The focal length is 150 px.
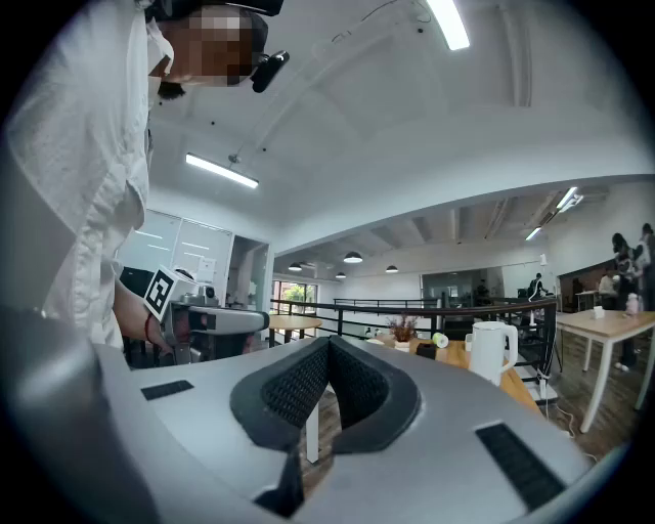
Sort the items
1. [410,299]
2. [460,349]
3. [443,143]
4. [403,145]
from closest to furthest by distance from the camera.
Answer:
[460,349] → [443,143] → [403,145] → [410,299]

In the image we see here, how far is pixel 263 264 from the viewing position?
143.61 inches

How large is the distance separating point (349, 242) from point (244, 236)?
13.733ft

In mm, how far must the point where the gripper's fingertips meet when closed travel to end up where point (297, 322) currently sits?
2042

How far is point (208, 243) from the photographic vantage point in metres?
2.647

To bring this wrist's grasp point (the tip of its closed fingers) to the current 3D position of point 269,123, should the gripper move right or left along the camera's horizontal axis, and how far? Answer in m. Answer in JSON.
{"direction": "left", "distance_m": 0.982}

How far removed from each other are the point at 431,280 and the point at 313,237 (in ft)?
20.191

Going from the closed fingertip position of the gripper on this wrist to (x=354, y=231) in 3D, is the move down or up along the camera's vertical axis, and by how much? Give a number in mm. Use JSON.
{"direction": "up", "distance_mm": 529}

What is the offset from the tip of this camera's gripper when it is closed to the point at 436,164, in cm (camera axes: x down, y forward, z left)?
(-132.0, 147.4, -140.4)

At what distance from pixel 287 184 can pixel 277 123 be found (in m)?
1.481

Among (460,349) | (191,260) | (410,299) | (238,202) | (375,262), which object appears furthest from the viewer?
(375,262)

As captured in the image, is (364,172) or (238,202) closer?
(364,172)

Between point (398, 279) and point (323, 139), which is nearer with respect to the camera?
point (323, 139)

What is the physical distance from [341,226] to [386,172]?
1.106 meters

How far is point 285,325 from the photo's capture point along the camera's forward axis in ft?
5.631

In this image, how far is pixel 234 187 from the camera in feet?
10.065

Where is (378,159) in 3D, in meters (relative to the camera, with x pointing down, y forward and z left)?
(-1.678, 2.207, -0.802)

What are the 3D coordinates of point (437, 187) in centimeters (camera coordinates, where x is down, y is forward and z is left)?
(-89.0, 154.3, -130.8)

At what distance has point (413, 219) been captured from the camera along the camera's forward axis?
472.4cm

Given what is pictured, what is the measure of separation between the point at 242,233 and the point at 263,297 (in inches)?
60.41

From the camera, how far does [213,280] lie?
259.3 centimetres

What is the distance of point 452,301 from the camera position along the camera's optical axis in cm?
552.2

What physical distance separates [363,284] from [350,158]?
21.317 ft

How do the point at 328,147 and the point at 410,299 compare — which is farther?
the point at 410,299

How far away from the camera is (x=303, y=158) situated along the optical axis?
2.741 m

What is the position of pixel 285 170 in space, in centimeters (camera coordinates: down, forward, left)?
(-196.8, 299.7, 95.6)

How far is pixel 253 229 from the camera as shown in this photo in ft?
11.187
